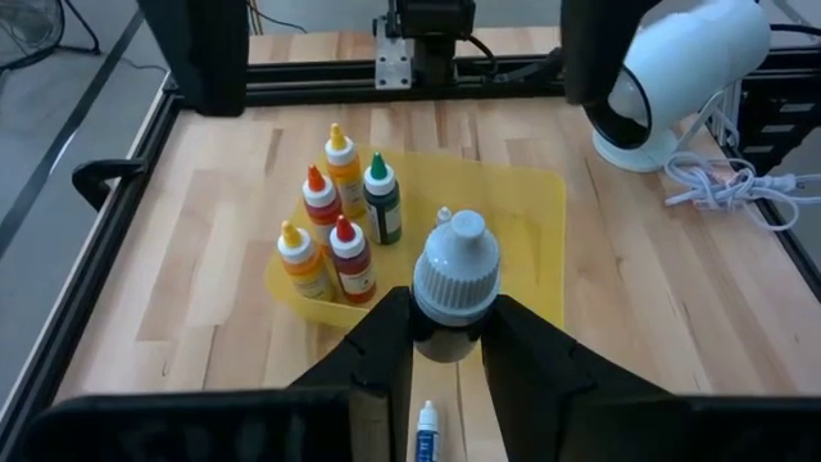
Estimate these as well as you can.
- What would you say the width of the cap at (x=457, y=277) is?
- 1.7 centimeters
